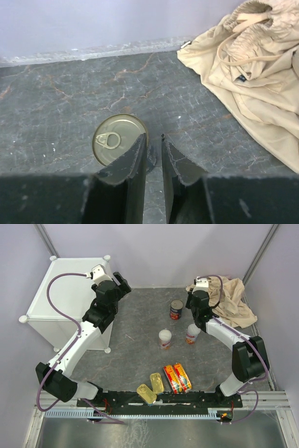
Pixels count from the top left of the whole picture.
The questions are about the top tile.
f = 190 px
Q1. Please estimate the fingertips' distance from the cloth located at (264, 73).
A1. 283 mm.

